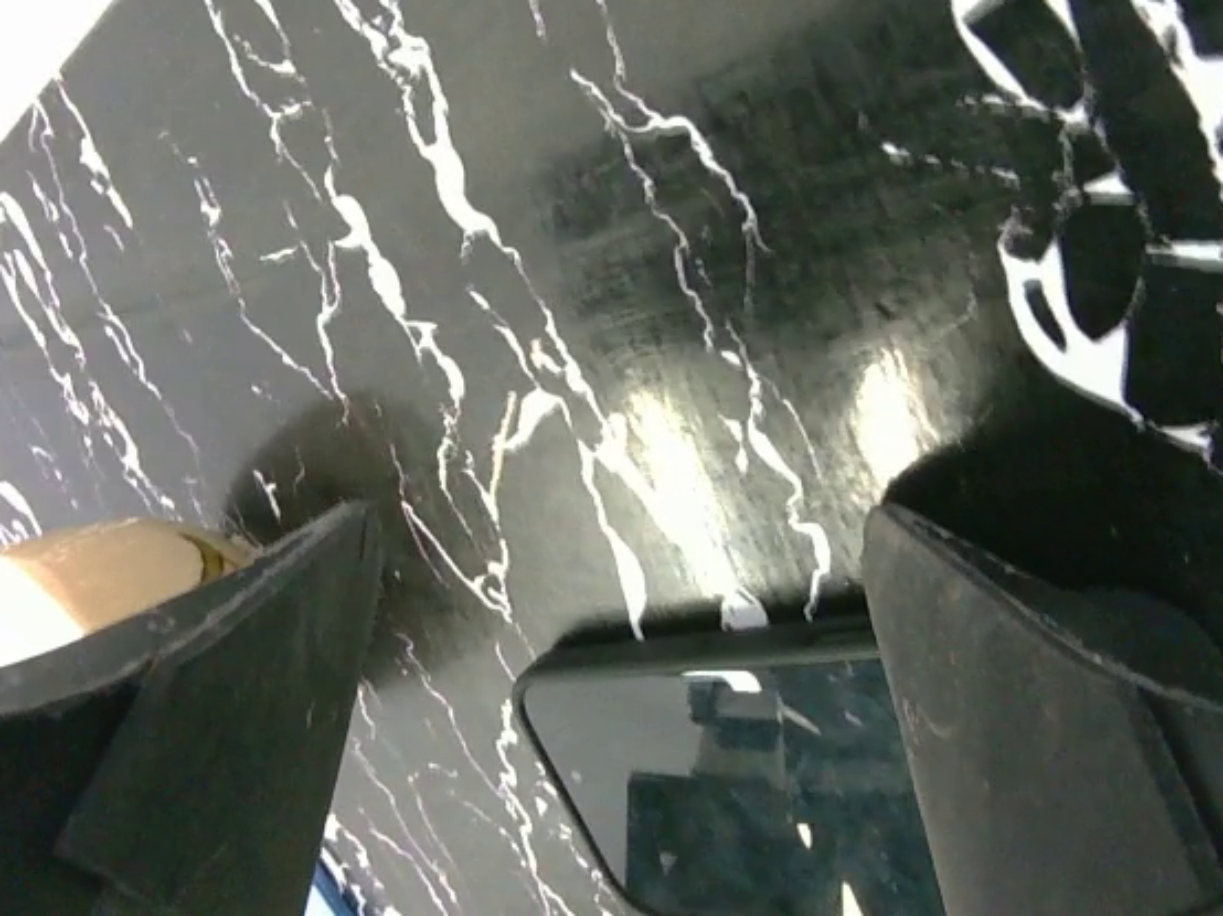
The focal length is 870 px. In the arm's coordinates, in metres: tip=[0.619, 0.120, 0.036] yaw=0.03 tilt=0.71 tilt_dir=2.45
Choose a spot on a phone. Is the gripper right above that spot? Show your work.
Phone: pixel (729, 773)
Going straight down, the gripper lands at: (690, 467)
Offset right in the image ~ 0.016 m
Offset up in the image ~ -0.065 m
Image right, in the arm's axes = (cos(yaw), sin(yaw)) = (cos(0.03), sin(0.03)) = (1.000, 0.030)
Image up, in the arm's axes = (-sin(yaw), cos(yaw)) = (-0.030, 1.000)
Move = offset right * image right + offset up * image up = 0.016 * (1.000, 0.030) + (-0.065) * (-0.030, 1.000) = (0.018, -0.065) m
Target = tip + move = (0.619, 0.120) + (0.018, -0.065) = (0.637, 0.055) m
Distance to move = sqrt(0.018**2 + (-0.065)**2) = 0.067 m
Lined up (within 0.02 m)? 0.067 >= 0.02, so no
